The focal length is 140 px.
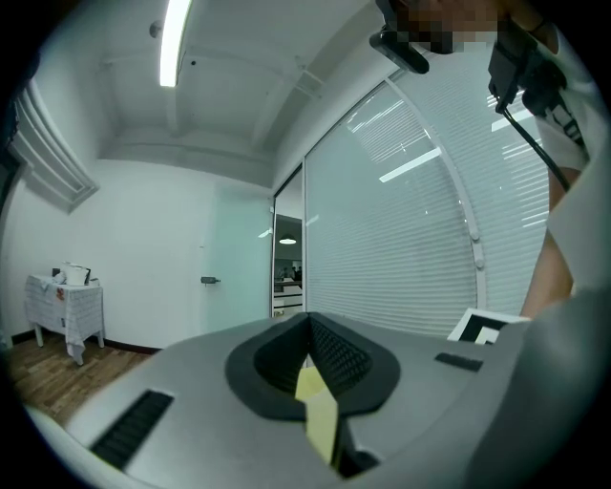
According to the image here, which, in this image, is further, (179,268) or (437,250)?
(179,268)

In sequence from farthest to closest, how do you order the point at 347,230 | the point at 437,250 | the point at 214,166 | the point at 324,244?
the point at 214,166, the point at 324,244, the point at 347,230, the point at 437,250

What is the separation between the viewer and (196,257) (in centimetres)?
135.8

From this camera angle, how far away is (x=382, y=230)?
2.088 ft

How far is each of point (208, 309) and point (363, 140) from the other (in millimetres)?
2067

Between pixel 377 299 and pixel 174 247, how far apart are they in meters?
1.889

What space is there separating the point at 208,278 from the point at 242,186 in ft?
4.051

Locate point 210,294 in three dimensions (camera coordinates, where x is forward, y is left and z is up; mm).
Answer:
(1373, 1059, -554)

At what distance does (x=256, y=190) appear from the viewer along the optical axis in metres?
1.871

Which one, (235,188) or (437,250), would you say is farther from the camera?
(235,188)

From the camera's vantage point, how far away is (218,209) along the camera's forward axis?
1560 millimetres

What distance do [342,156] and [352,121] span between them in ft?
0.951

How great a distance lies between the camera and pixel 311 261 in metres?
1.060

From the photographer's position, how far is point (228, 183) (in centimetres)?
167.3

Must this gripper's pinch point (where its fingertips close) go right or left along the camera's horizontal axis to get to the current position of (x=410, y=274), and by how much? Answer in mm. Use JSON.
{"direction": "right", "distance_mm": 418}

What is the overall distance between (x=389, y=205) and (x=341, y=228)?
319 mm

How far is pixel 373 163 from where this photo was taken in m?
0.691

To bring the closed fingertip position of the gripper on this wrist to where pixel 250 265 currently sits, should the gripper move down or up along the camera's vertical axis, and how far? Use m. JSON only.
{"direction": "down", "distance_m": 0.195}

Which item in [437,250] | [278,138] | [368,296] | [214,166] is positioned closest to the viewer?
[437,250]

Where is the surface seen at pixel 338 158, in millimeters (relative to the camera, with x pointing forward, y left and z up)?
(931, -231, 626)

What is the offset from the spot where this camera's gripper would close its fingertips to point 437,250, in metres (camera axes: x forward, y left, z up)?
(0.316, -0.482, 0.031)

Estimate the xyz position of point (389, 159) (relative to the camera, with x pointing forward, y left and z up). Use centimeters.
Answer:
(60.7, -42.5, 43.1)

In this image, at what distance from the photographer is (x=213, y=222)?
4.963 ft

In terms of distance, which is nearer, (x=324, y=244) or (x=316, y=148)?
(x=324, y=244)

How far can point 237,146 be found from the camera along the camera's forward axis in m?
1.843

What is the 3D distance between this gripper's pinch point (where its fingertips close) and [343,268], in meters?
0.741

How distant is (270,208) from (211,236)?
855 millimetres
